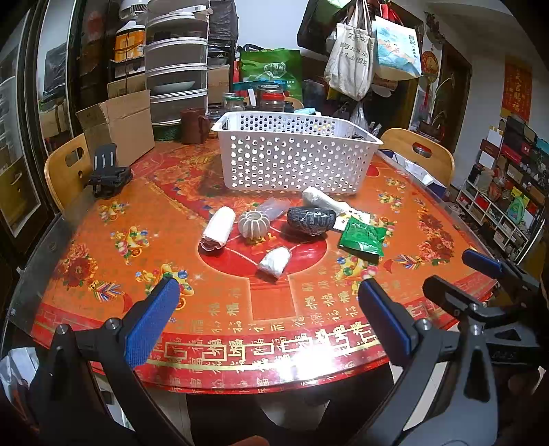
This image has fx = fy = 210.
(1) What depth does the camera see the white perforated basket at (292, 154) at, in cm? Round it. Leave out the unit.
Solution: 33
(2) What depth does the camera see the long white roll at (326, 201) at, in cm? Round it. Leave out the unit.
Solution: 30
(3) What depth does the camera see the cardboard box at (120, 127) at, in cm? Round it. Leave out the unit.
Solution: 41
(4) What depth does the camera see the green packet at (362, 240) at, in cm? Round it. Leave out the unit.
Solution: 28
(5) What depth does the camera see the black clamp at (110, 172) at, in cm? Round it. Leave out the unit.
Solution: 36
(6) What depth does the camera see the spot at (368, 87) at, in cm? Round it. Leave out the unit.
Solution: 81
